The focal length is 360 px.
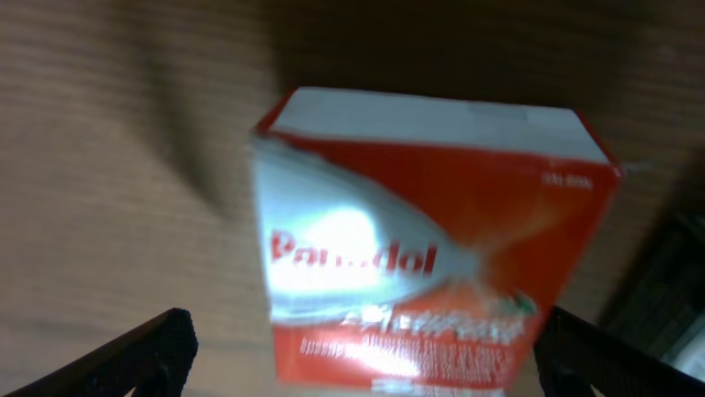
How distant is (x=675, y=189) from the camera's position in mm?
94

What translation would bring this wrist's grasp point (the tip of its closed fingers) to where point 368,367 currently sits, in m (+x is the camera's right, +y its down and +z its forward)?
(0.005, 0.013, 0.004)

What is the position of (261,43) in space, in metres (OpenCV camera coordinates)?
(-0.022, -0.036, 0.083)

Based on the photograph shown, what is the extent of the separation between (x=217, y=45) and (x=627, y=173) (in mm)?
108

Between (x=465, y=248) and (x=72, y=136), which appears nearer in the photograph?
(x=465, y=248)

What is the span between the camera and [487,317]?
84 mm

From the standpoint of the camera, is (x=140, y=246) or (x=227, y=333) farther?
(x=227, y=333)

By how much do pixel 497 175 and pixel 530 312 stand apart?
0.038 m

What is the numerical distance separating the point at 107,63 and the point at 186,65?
21 mm

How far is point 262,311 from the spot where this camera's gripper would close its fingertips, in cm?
5.4

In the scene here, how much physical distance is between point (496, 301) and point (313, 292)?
0.042 meters

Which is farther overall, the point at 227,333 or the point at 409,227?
the point at 227,333

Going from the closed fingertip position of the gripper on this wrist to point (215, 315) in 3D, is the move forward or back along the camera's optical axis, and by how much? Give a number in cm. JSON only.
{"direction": "forward", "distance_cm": 4.5}

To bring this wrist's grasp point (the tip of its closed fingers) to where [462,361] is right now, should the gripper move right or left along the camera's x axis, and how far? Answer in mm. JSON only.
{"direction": "right", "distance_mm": 29}

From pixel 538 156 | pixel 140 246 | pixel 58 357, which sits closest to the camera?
pixel 538 156

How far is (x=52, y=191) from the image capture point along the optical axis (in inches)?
4.42

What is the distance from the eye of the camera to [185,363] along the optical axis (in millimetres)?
92

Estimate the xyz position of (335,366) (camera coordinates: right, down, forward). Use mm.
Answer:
(-5, 47, 100)

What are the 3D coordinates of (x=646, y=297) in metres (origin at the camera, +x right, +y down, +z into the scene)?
(0.091, 0.031, 0.110)

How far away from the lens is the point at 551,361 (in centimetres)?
8.7

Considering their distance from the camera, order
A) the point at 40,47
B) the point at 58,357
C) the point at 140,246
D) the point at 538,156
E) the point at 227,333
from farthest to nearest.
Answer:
the point at 58,357 → the point at 227,333 → the point at 140,246 → the point at 40,47 → the point at 538,156

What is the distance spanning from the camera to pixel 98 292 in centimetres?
13.9

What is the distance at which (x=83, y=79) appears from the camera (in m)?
0.091

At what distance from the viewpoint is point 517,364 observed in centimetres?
9.3

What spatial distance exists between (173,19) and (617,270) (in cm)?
14.2

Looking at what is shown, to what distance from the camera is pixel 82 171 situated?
0.107m

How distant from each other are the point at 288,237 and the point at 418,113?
0.038m
